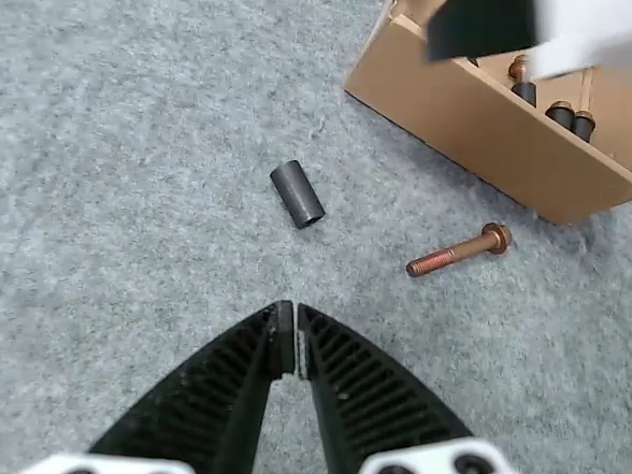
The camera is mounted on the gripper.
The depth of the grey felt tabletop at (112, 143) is 246 mm.
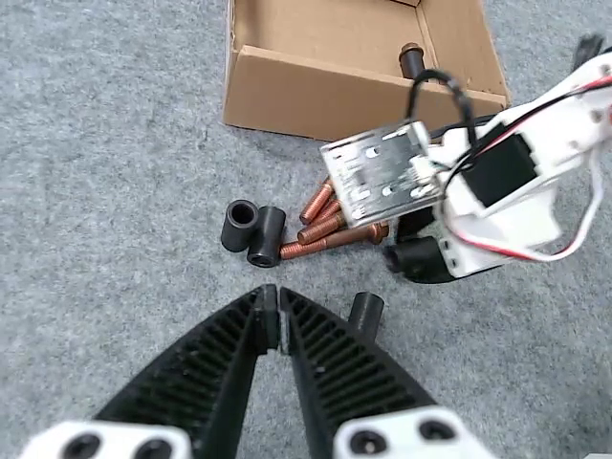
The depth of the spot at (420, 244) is 236 mm.
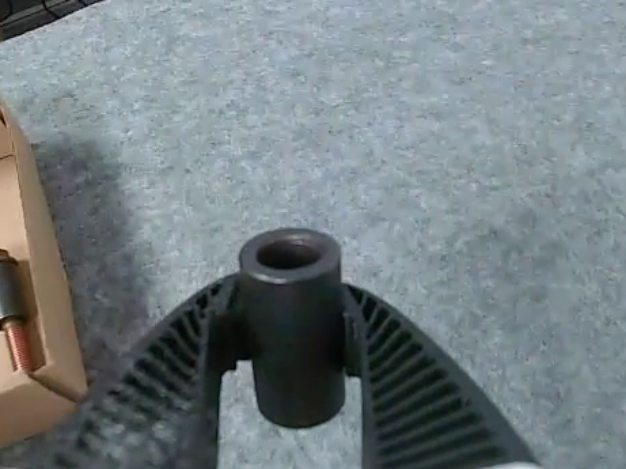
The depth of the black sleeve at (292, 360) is 126 mm.
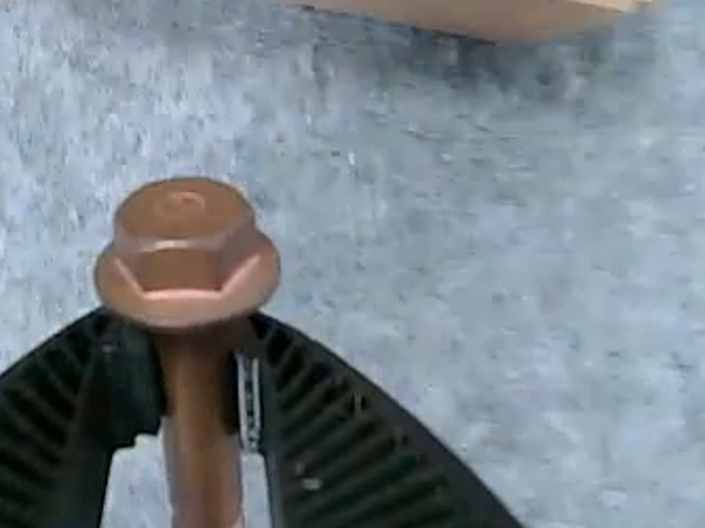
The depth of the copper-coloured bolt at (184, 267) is 113 mm.
